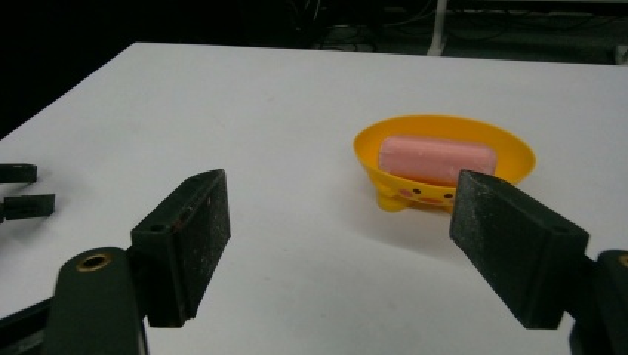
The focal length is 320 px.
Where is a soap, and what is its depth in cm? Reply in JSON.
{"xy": [436, 157], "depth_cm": 21.6}
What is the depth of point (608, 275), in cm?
6.0
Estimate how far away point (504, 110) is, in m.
0.333
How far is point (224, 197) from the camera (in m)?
0.098
